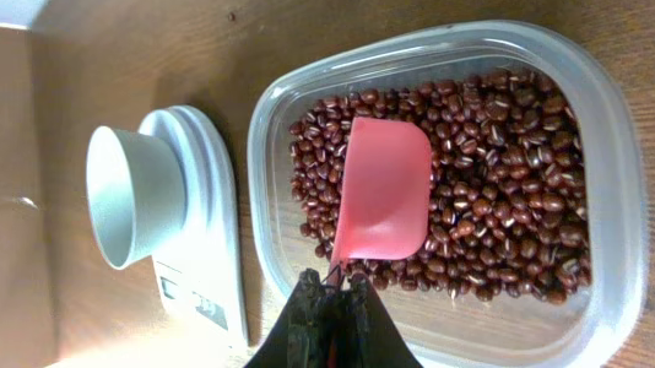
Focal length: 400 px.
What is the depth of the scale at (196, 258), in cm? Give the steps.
Actual size ~ 20.2 cm
Edge pixels: (181, 105), (203, 320)
Apparent size = sqrt((203 - 181)**2 + (320 - 105)**2) = 216 px
Distance = focal length * actual size / apparent size = 400 * 20.2 / 216 = 37.4 cm
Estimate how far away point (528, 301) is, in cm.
16.1
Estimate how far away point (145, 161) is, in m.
0.31
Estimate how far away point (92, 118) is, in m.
0.64
